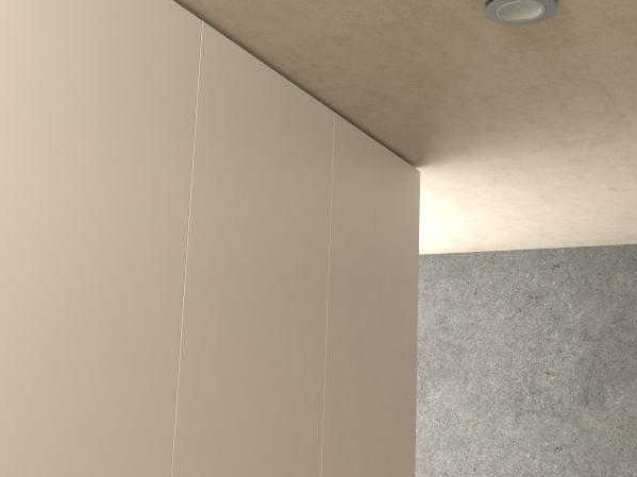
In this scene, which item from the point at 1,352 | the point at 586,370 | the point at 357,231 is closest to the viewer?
the point at 1,352

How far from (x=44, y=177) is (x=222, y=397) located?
844 millimetres

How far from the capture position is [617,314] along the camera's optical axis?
17.0ft

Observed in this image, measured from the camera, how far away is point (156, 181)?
2.28 meters

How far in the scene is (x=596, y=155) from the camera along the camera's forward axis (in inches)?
144

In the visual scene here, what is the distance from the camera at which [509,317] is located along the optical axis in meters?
5.45

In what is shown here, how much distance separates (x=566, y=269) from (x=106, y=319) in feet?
12.3

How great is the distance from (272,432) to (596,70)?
1.42m

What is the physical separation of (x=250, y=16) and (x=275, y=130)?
1.38 feet

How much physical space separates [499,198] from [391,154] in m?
0.90

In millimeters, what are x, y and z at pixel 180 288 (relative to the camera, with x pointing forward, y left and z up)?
(2342, 346, -125)

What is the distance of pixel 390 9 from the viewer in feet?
8.01

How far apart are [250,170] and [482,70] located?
762 millimetres

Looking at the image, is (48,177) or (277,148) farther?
(277,148)

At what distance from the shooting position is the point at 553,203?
173 inches

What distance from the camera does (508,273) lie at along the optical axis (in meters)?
5.51

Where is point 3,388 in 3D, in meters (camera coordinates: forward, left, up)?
(1.80, 0.61, -0.29)

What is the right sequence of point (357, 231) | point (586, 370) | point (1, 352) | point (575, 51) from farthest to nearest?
point (586, 370) > point (357, 231) > point (575, 51) > point (1, 352)

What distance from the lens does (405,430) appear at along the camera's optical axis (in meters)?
3.59

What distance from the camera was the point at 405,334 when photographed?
3651 mm

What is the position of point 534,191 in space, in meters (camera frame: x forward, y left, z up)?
(4.21, -0.94, 0.21)

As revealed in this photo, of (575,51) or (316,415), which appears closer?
(575,51)

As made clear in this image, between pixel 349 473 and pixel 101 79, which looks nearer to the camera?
pixel 101 79
